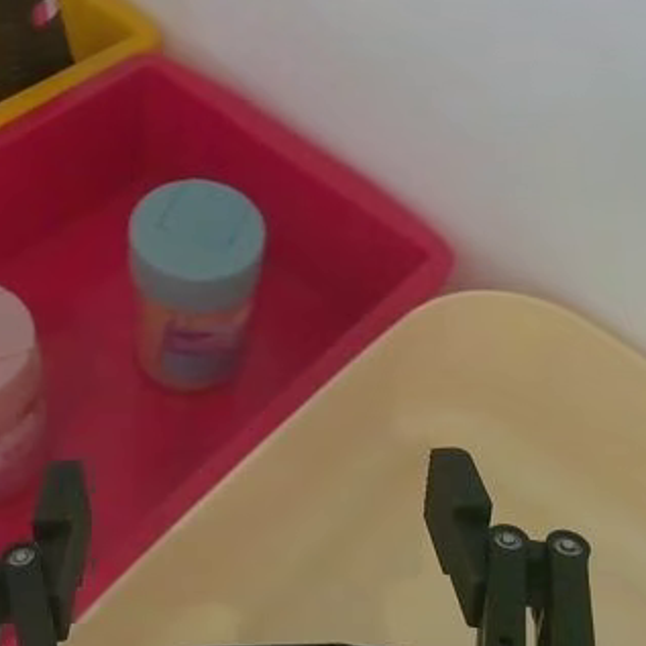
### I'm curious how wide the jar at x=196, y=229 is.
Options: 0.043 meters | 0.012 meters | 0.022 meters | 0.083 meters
0.043 meters

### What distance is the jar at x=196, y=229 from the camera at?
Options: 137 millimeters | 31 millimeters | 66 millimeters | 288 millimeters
288 millimeters

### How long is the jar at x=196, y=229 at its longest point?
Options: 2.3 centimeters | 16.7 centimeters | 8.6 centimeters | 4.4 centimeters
8.6 centimeters

